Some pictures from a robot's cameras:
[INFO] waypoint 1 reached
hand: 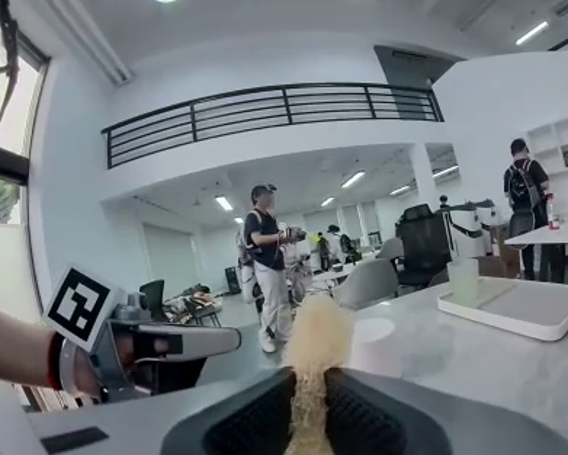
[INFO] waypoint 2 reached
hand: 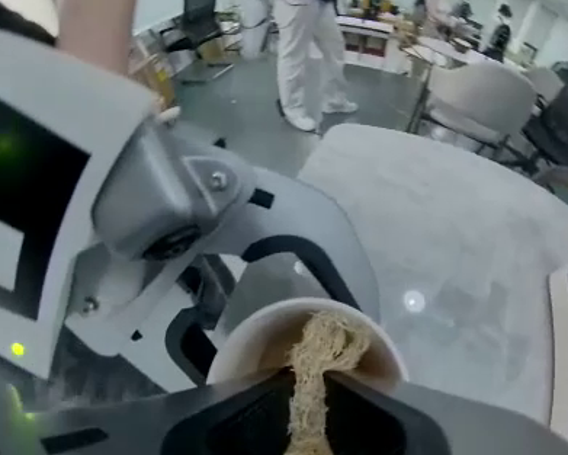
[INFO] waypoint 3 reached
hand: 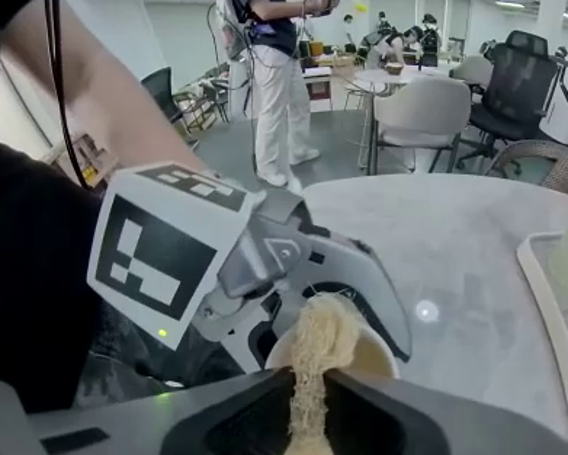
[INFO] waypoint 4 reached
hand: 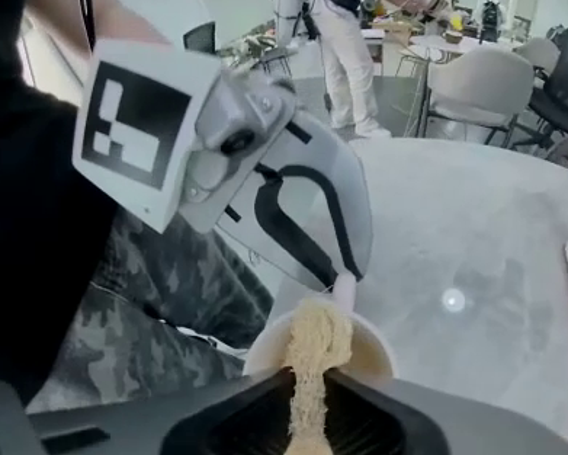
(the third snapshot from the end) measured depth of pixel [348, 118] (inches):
56.9
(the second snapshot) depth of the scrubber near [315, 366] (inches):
3.7
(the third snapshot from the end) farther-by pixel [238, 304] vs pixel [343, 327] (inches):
3.2
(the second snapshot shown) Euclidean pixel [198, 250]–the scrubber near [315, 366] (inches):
3.0
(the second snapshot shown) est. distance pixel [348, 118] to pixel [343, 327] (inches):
64.1
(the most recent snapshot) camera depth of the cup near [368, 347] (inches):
4.3
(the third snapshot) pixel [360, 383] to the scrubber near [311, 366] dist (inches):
1.0
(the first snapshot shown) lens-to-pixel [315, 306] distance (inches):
4.1
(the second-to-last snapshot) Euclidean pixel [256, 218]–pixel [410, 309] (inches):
7.8
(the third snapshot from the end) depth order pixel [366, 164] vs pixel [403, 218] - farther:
pixel [366, 164]
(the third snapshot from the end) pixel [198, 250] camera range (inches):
3.1
